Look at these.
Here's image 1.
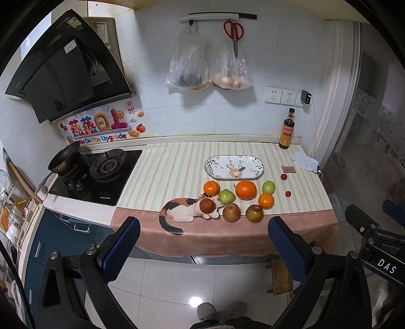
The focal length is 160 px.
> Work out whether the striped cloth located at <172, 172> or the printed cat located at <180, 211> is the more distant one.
the striped cloth
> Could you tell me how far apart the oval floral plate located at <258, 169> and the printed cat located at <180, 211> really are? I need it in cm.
about 40.4 centimeters
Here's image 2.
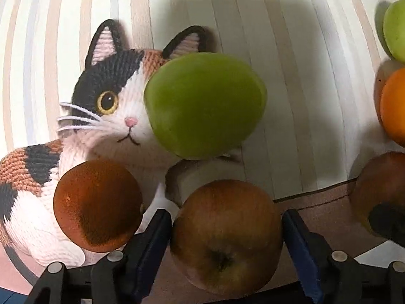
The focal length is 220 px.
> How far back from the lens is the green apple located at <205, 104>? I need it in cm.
about 8.9 centimeters
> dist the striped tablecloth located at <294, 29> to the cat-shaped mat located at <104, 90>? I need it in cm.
about 13.9 centimeters
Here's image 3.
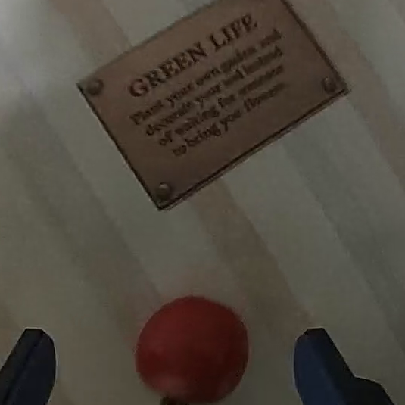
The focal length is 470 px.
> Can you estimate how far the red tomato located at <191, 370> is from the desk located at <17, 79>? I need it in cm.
about 10.4 centimeters
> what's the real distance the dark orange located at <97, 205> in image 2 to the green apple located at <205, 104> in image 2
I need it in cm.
about 7.0 centimeters
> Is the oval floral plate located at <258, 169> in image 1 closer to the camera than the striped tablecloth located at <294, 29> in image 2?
no
